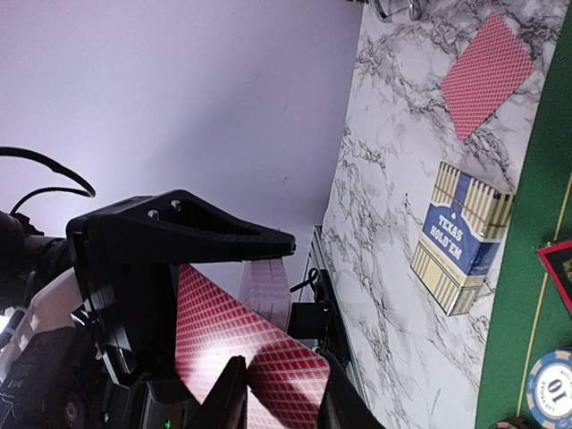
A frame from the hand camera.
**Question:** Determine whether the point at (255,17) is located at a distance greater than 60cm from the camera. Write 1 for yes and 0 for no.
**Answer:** 0

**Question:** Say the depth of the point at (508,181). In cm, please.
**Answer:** 15.4cm

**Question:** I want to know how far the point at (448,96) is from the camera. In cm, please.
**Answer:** 21.7cm

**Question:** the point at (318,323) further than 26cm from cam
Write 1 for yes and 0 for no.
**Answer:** 1

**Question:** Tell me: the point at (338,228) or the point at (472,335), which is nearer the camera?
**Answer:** the point at (472,335)

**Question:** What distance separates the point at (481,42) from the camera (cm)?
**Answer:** 16.8cm

